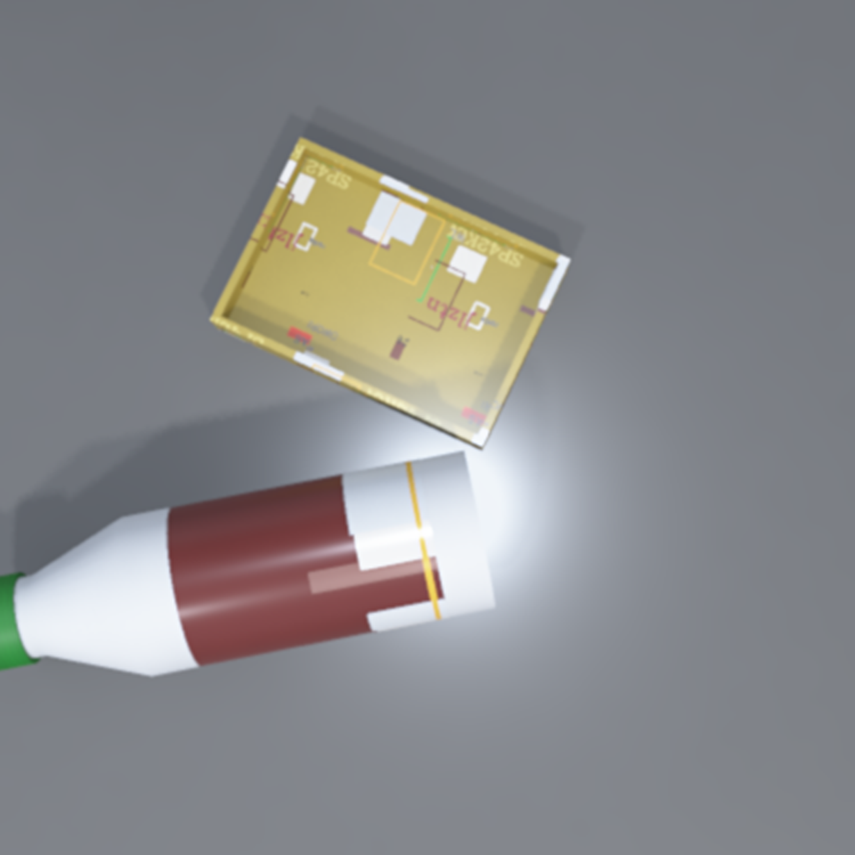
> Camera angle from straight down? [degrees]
8
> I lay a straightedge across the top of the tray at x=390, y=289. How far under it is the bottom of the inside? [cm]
1.2
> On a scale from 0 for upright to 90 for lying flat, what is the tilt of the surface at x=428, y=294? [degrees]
90
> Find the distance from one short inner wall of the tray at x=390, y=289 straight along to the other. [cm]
9.6
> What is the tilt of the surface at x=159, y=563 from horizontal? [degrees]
16
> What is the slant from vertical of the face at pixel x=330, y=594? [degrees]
61
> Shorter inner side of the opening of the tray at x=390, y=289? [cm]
6.5
